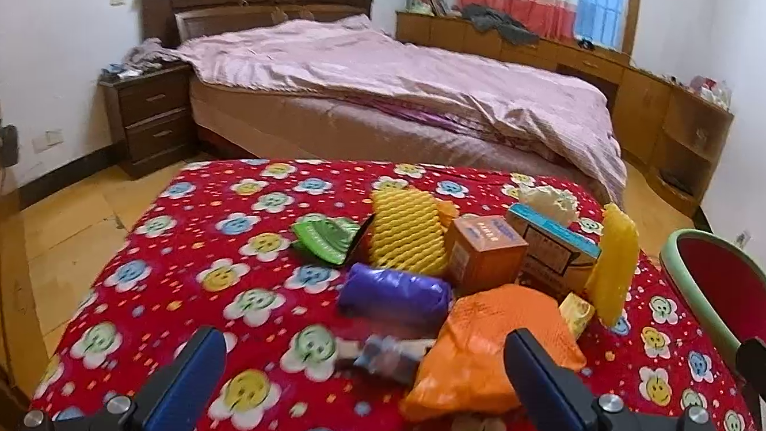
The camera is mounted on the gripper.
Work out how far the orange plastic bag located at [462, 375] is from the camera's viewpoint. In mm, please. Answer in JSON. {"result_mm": 169}
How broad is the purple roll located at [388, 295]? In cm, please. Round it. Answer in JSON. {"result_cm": 3}
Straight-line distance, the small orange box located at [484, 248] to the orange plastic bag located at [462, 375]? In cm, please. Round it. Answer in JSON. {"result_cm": 10}
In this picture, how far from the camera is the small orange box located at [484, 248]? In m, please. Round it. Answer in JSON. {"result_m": 0.24}
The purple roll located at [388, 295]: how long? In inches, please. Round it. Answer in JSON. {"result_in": 3}
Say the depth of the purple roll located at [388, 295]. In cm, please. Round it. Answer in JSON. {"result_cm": 23}
